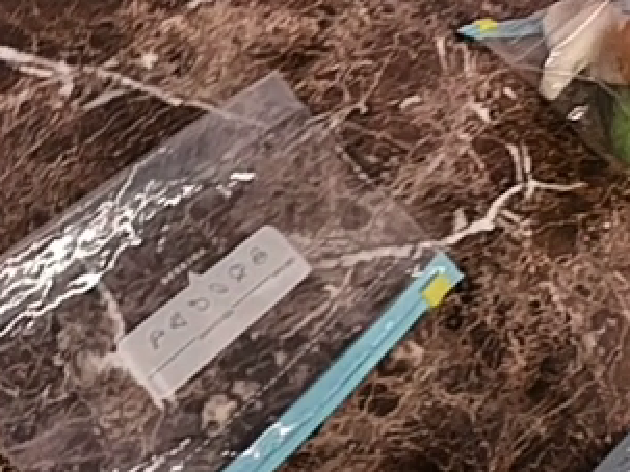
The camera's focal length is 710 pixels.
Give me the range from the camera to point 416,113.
~36.6 cm
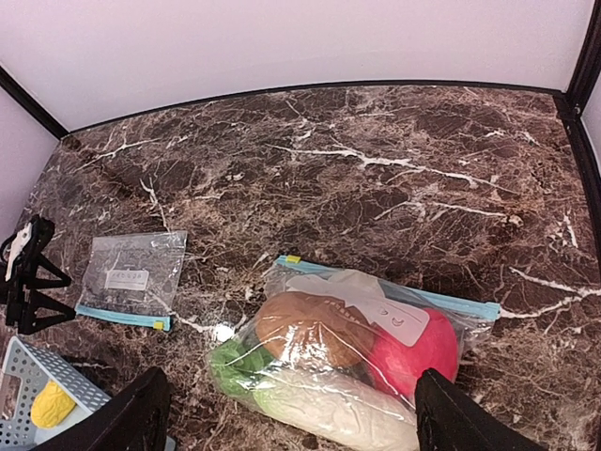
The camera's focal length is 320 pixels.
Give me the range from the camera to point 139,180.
~49.7 cm
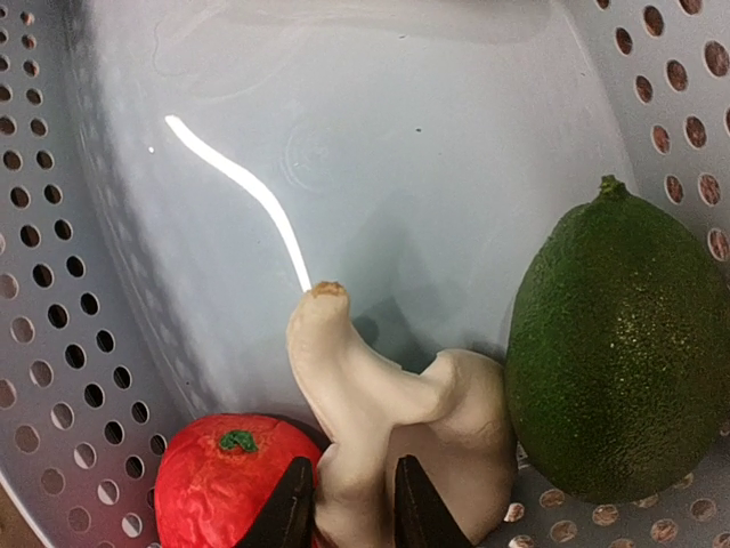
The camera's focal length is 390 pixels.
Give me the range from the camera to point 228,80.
~11.8 cm
